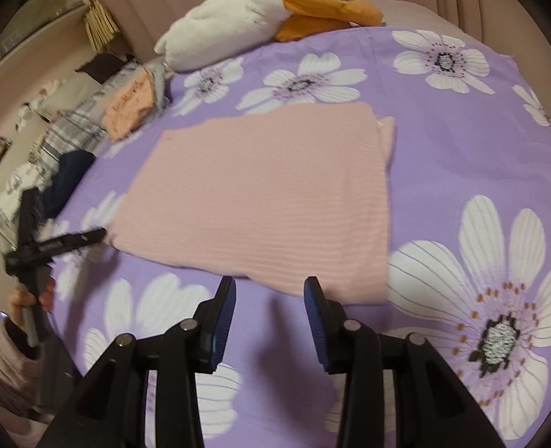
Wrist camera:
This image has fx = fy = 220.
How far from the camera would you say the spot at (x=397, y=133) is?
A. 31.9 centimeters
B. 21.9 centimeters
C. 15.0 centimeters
B
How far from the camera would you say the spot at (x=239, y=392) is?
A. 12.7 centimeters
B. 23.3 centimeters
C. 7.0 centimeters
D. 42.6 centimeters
A
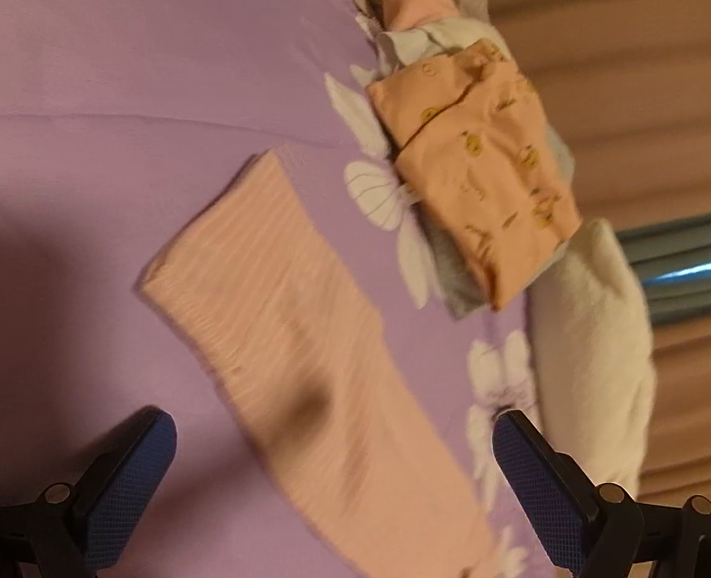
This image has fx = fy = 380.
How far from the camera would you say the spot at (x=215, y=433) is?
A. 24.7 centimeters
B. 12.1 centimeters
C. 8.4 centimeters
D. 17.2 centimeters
B
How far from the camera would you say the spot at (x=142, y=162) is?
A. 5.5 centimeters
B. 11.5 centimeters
B
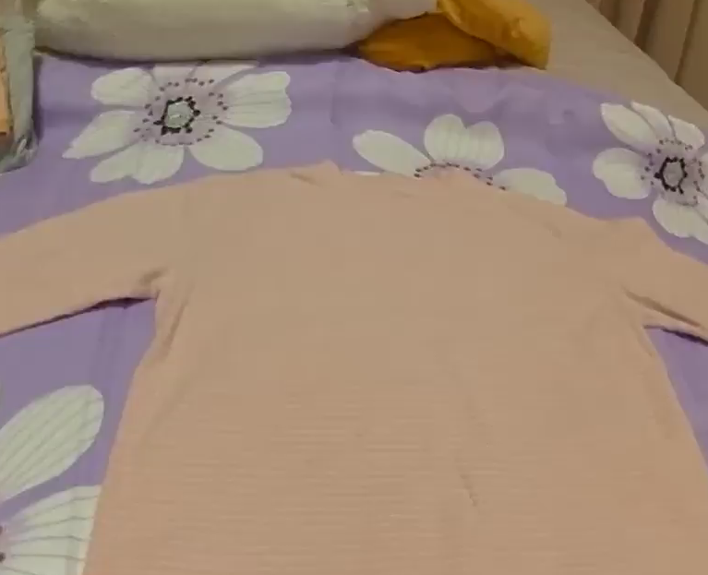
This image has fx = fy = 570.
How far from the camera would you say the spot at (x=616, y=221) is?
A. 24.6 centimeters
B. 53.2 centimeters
B
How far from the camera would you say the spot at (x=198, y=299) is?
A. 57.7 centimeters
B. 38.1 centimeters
B
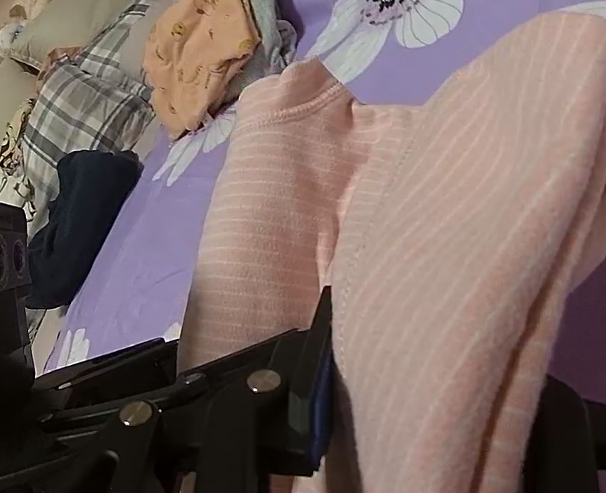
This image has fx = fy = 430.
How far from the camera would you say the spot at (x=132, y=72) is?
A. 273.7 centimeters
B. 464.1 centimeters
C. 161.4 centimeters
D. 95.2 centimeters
D
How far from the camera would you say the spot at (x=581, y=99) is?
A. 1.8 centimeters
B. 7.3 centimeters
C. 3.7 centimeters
B
